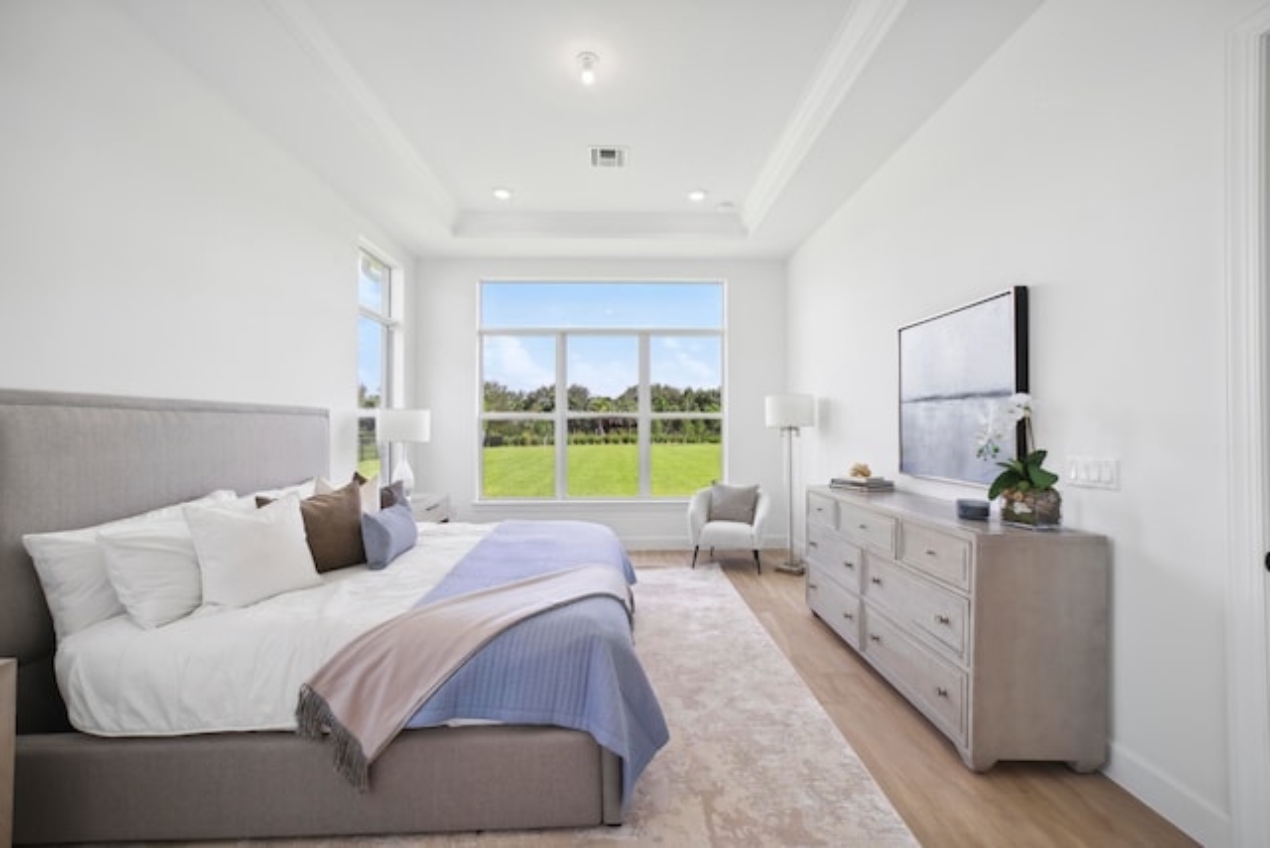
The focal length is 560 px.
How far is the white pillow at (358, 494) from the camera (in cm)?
305.1
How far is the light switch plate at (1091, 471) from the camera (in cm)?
201.8
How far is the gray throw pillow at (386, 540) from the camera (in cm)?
259.6
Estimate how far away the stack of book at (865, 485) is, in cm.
328.3
